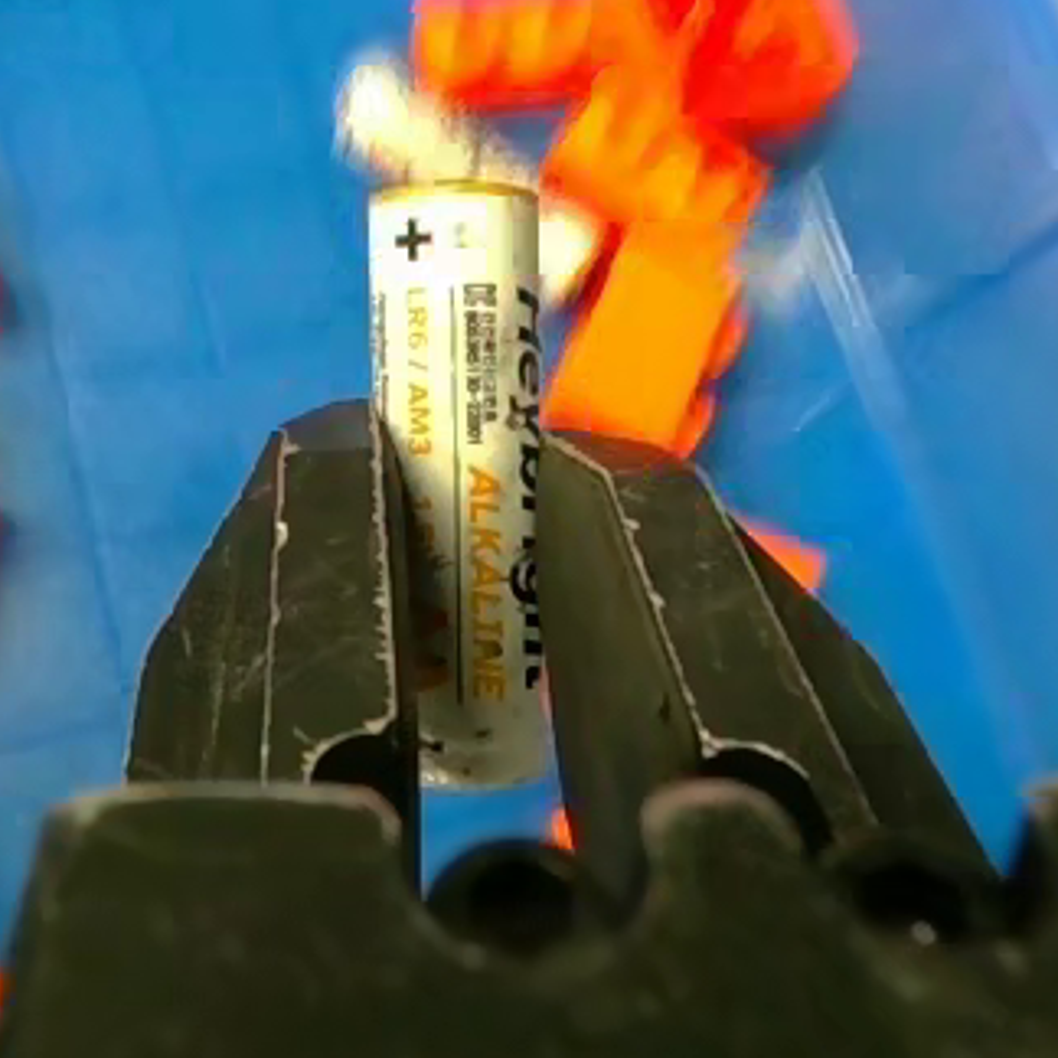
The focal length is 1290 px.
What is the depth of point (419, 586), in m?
0.102
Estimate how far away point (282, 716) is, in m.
0.064
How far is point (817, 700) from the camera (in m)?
0.067
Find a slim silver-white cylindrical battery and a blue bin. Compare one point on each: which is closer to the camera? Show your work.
Slim silver-white cylindrical battery: pixel (452, 243), depth: about 10.3 cm
Blue bin: pixel (1004, 560), depth: about 18.4 cm
Comparison: 10.3 < 18.4
Closer: slim silver-white cylindrical battery
